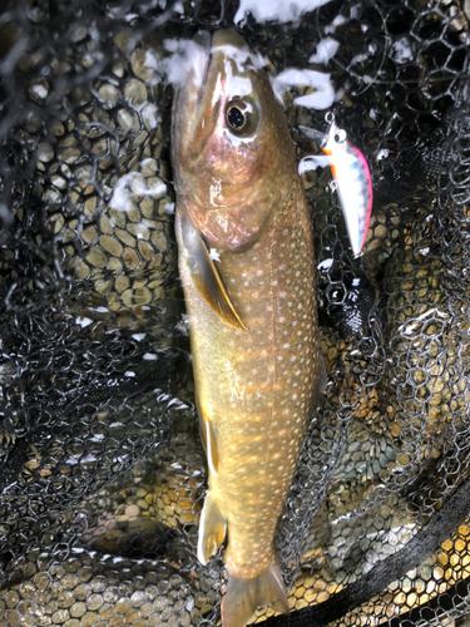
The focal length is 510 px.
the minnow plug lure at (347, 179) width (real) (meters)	0.013
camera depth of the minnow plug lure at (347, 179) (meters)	0.182
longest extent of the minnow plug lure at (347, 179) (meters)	0.052
